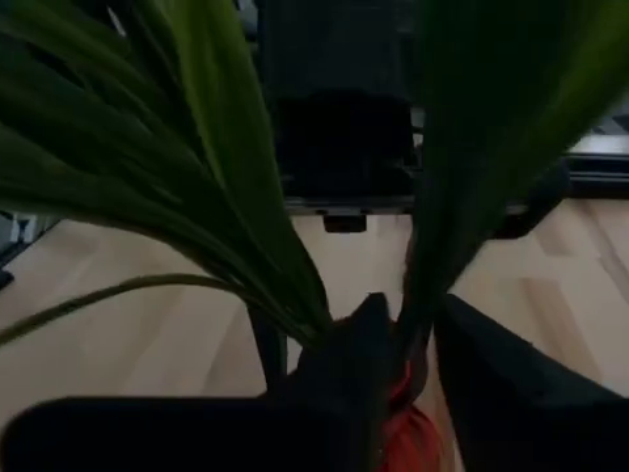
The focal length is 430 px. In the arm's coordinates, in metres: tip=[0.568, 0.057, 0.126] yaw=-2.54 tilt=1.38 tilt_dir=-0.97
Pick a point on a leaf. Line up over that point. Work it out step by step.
Leaf: pixel (11, 333)
Going straight down, the gripper lands: below the image
Gap right in the image ≈ -0.240 m
Gap up in the image ≈ 0.109 m
Image right, in the arm's axes = (cos(yaw), sin(yaw)) = (cos(-2.54), sin(-2.54)) = (-0.824, -0.566)
Image up, in the arm's axes = (-sin(yaw), cos(yaw)) = (0.566, -0.824)
Move = gap right · image right + gap up · image up = -0.240 · (-0.824, -0.566) + 0.109 · (0.566, -0.824) = (0.259, 0.046) m
Goal = tip + move = (0.568, 0.057) + (0.259, 0.046) = (0.827, 0.103) m
Distance to move = √(0.259² + 0.046²) = 0.263 m
Lined up before moving (within 0.02 m)? 0.263 ≥ 0.02, so no
